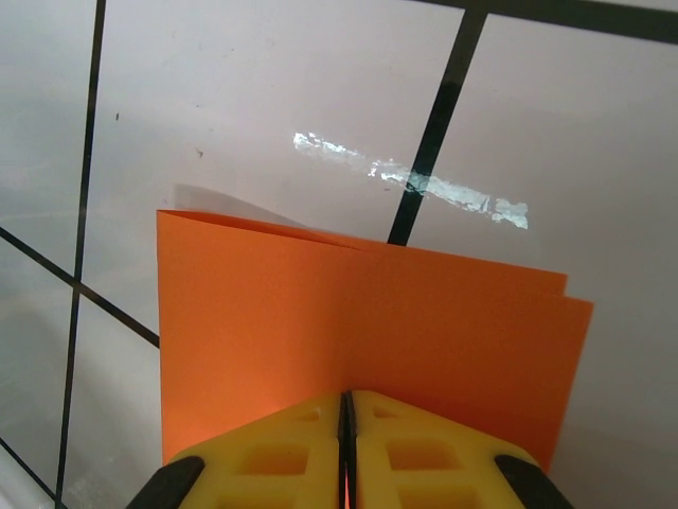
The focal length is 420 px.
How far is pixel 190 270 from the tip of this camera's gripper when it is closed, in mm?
52

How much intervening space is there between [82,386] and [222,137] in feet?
0.36

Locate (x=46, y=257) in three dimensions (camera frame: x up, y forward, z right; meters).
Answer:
(0.001, 0.145, -0.102)

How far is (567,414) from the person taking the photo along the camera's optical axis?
0.07 m

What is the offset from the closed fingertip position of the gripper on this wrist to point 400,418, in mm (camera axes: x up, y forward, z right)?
(6, -18, 9)

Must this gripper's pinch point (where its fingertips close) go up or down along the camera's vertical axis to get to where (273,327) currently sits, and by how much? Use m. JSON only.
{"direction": "up", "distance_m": 0.019}

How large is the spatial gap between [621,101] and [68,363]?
0.577ft

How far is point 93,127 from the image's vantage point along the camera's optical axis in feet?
0.40

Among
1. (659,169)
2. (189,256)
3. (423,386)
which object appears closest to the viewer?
(659,169)

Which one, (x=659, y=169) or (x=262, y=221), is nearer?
(x=659, y=169)

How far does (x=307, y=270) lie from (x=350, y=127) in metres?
0.03

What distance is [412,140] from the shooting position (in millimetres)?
78

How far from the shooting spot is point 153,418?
131 millimetres

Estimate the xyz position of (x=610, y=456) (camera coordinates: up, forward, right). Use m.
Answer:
(-0.033, 0.070, 0.046)

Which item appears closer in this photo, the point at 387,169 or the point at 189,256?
the point at 387,169

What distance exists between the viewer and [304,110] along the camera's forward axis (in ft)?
0.29

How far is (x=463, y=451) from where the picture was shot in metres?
0.06

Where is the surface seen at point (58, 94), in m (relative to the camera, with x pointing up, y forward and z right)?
(0.050, 0.127, -0.086)

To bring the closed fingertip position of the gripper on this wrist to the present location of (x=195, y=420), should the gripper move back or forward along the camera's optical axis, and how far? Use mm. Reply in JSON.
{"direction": "forward", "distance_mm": 23}

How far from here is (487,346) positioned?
76mm

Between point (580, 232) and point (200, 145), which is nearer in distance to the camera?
point (580, 232)

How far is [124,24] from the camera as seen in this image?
10.8 cm

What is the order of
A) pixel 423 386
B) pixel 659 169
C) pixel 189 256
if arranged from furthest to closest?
pixel 189 256
pixel 423 386
pixel 659 169

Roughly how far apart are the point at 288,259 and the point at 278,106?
0.03 metres

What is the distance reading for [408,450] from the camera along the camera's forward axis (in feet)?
0.23

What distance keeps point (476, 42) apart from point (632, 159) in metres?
0.03

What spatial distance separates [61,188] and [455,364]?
13.1 centimetres
